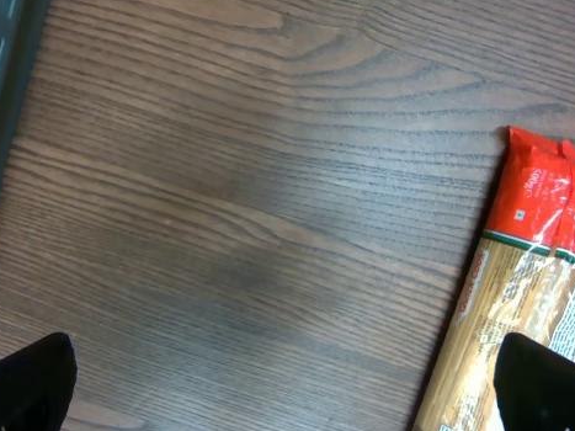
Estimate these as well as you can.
**How far away does the long orange-ended spaghetti packet at (555, 287) sit from the point where this was shot?
[A] 5.8 cm
[B] 22.9 cm
[C] 45.3 cm
[D] 11.5 cm**
B

**How far away does the spot at pixel (159, 155) sit from the point where this was shot?
[A] 25.8 cm
[B] 53.3 cm
[C] 12.5 cm**
A

**How far away does the spot at pixel (133, 209) sit from the point where this was shot?
[A] 26.1 cm
[B] 53.7 cm
[C] 110.4 cm**
A

**How far away does the spot at pixel (555, 275) sit from the point where this was shot?
[A] 42.5 cm
[B] 79.3 cm
[C] 22.8 cm
[D] 12.3 cm**
C

**How far away does the spot at pixel (379, 193) sit from the point where this was shot?
[A] 54.6 cm
[B] 26.0 cm**
B

**How far away does the spot at pixel (253, 165) sit from the point where this was shot?
[A] 45.4 cm
[B] 14.8 cm
[C] 25.9 cm
[D] 79.6 cm**
C

**Along the viewing direction, how far away is the spot at pixel (302, 228)?
[A] 79.5 cm
[B] 45.6 cm
[C] 26.2 cm
[D] 15.0 cm**
C

